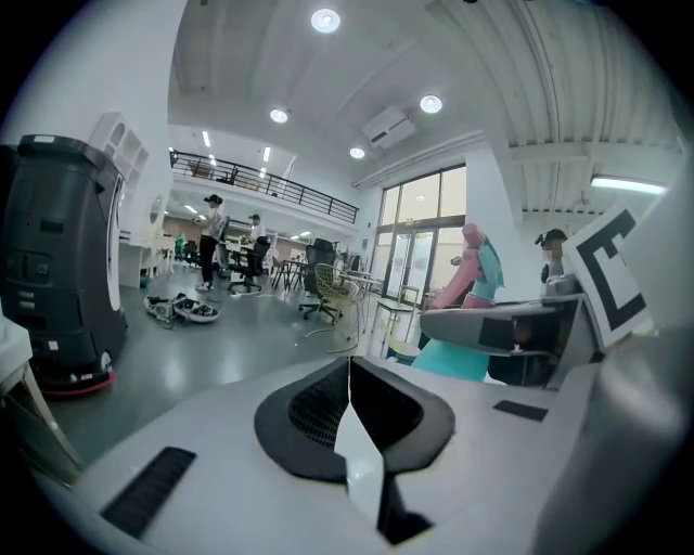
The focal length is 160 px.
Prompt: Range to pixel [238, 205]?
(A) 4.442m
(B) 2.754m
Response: (A) 4.442m

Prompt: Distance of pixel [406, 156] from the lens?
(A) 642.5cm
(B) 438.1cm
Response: (B) 438.1cm

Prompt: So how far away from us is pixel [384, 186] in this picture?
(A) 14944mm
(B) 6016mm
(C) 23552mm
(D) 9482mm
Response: (B) 6016mm

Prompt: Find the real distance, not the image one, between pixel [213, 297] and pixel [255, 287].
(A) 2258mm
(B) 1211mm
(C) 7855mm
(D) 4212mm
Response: (B) 1211mm

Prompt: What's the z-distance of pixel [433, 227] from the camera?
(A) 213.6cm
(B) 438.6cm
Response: (B) 438.6cm

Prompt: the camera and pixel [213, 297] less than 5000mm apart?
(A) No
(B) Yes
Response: (B) Yes

